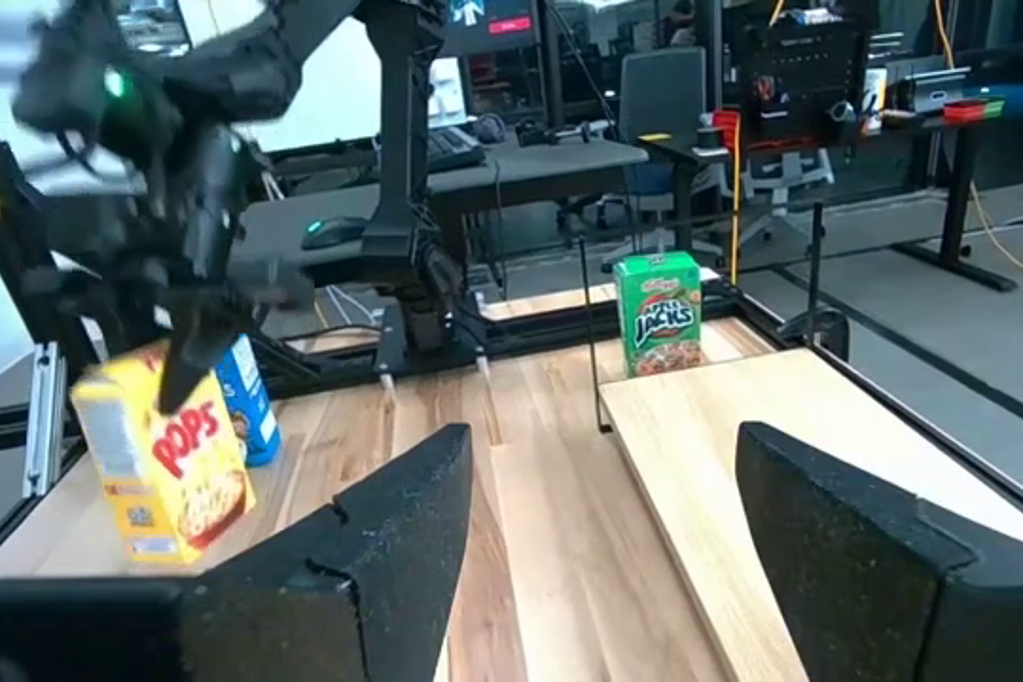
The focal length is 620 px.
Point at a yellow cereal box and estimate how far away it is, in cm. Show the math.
Location: (169, 457)
Opposite edges: (101, 478), (234, 432)
Size in the image = sqrt((234 - 101)^2 + (478 - 432)^2) = 141 px
Real size: about 9.0 cm
Distance from the camera = focal length * real size / size in the image = 620 * 9.0 / 141 = 39.6 cm
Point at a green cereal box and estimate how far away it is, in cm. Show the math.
Location: (658, 281)
Opposite edges: (619, 318), (700, 308)
Size in the image = sqrt((700 - 619)^2 + (318 - 308)^2) = 82 px
Real size: about 7.9 cm
Distance from the camera = focal length * real size / size in the image = 620 * 7.9 / 82 = 59.7 cm
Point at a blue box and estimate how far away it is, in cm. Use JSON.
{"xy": [245, 391], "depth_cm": 53.5}
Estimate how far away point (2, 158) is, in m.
0.545
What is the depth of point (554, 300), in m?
0.847
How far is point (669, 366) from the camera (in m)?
0.614
